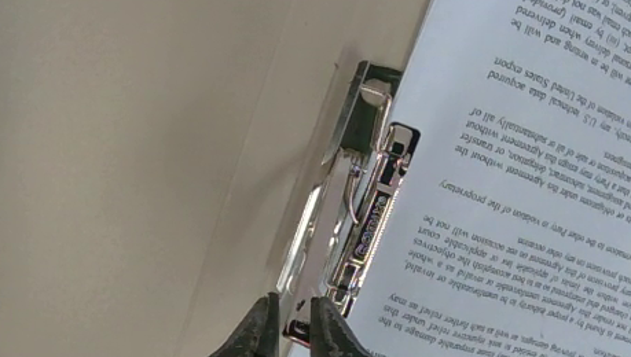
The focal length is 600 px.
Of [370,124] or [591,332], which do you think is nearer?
[370,124]

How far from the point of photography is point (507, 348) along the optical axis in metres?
0.222

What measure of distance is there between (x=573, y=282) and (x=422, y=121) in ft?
0.286

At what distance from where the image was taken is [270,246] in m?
0.201

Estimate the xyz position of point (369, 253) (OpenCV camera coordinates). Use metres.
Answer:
(0.018, 0.026, 0.204)

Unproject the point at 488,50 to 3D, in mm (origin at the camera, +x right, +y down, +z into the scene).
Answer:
(57, -42, 200)

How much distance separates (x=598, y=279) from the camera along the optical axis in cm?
22.3

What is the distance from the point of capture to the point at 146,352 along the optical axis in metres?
0.201

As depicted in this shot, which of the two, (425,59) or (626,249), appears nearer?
(425,59)

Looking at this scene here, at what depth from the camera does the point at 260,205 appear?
19.8 cm

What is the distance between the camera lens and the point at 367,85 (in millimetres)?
196

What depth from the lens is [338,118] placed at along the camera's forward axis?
197mm

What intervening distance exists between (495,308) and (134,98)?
146mm

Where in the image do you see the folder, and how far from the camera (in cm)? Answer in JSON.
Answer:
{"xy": [2, 98], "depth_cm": 18.0}

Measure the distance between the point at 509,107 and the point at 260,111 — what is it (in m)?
0.084

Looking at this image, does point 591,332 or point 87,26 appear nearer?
point 87,26

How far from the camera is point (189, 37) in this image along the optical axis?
0.186 meters

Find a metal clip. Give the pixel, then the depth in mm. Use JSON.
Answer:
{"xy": [358, 208], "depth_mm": 201}
